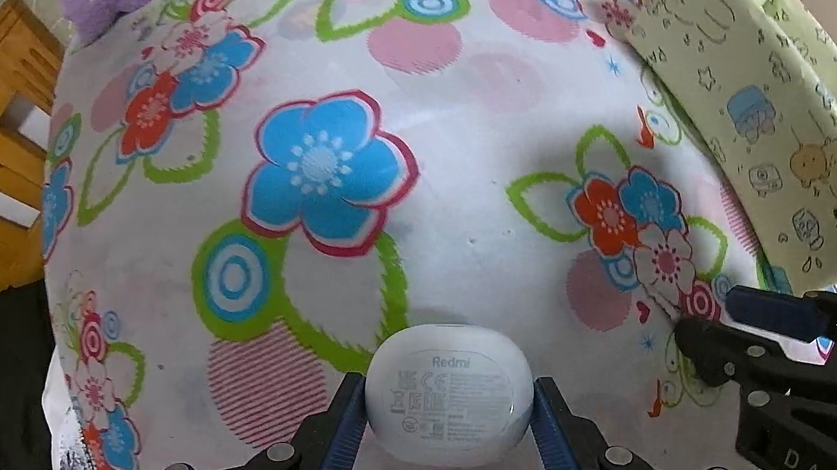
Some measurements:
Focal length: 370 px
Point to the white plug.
I can't spot any white plug.
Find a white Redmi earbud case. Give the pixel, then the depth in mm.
column 447, row 397, 104 millimetres
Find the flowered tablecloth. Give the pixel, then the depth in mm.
column 477, row 120, 172 millimetres
